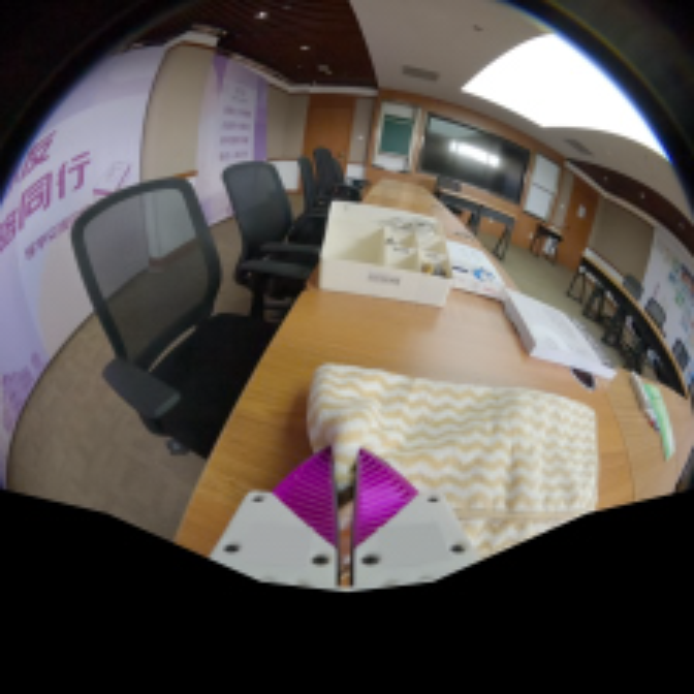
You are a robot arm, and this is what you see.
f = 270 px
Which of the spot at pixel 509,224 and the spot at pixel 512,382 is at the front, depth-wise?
the spot at pixel 512,382
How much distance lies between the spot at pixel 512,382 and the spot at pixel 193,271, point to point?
about 85.8 cm
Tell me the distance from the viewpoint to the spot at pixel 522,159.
about 360.0 cm
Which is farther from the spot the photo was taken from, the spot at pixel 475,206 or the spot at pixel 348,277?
the spot at pixel 475,206
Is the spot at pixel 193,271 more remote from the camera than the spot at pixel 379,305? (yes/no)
yes
